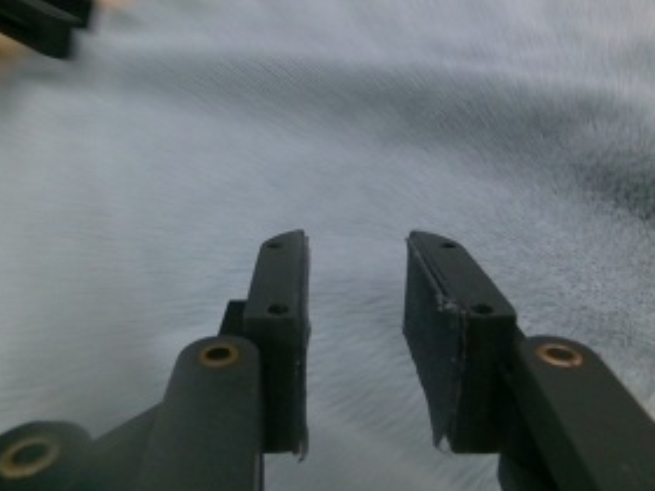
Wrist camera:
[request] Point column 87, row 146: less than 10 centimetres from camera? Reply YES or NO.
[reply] NO
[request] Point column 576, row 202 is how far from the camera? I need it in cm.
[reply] ~19 centimetres
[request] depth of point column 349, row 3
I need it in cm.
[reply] ~28 centimetres
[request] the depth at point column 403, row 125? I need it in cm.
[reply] ~22 centimetres
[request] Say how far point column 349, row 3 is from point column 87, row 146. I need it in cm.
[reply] ~16 centimetres
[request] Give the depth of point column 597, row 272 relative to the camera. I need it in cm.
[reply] ~17 centimetres
